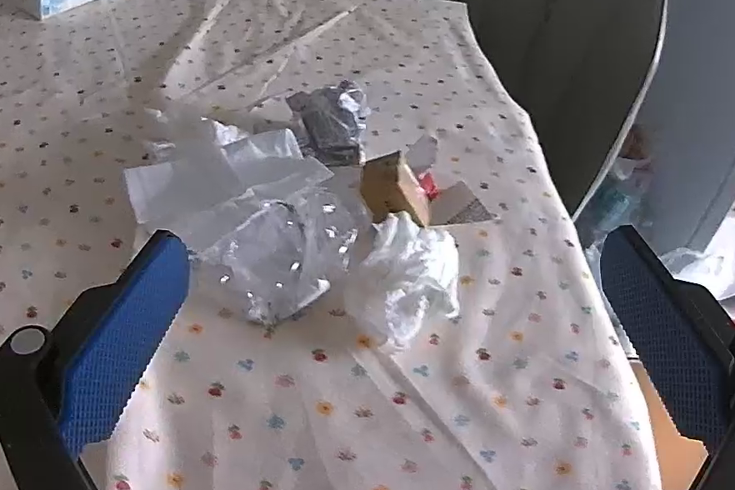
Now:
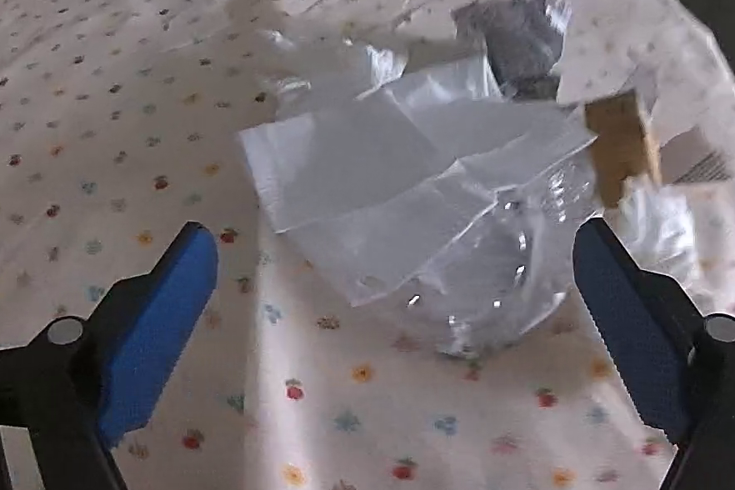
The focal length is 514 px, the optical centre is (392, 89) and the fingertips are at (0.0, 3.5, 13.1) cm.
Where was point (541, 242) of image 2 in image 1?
[311, 247]
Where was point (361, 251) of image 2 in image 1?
[187, 237]
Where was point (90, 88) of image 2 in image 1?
[25, 143]
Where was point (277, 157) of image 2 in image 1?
[145, 184]
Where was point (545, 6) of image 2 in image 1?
[342, 93]
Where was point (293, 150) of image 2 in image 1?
[156, 181]
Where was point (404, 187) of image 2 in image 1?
[218, 202]
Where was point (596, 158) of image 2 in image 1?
[365, 198]
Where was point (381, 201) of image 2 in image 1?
[202, 209]
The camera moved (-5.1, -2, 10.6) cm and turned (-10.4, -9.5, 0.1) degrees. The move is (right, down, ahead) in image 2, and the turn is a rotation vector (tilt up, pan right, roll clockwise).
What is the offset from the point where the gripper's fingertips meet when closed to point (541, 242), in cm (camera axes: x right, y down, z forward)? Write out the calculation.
Match in image 1: (311, 247)
Lens distortion: too large to triangulate
Estimated depth: about 17.4 cm
Right of the camera: about 5.4 cm
Down from the camera: about 5.5 cm
From the fingertips = (right, down, depth) - fingertips = (5.4, 5.5, 17.4) - (0.0, 3.5, 13.1) = (5.4, 2.0, 4.3) cm
Would the fingertips close on that exact spot? no
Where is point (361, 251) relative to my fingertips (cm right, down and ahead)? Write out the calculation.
Match in image 1: (187, 237)
Lens distortion: too large to triangulate
Estimated depth: about 14.7 cm
Right of the camera: about -0.9 cm
Down from the camera: about 4.8 cm
From the fingertips = (right, down, depth) - fingertips = (-0.9, 4.8, 14.7) - (0.0, 3.5, 13.1) = (-0.9, 1.3, 1.6) cm
Would the fingertips close on that exact spot? maybe
